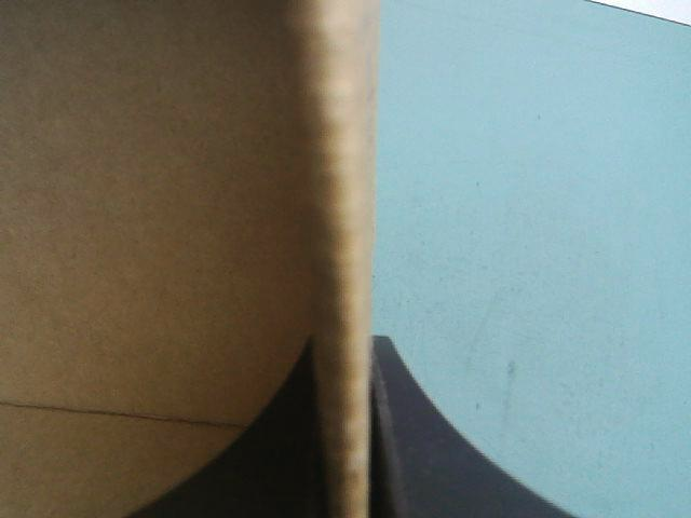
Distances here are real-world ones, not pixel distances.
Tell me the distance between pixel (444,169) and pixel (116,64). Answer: Approx. 0.317 metres
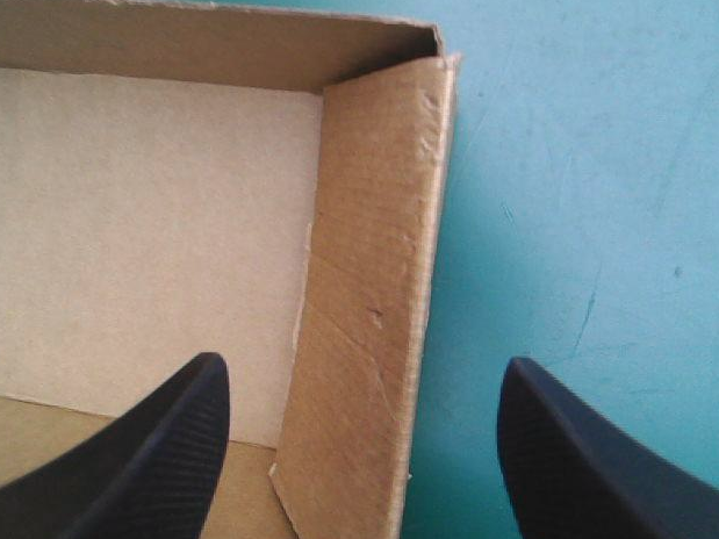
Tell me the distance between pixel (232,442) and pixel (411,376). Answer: Approx. 0.159 metres
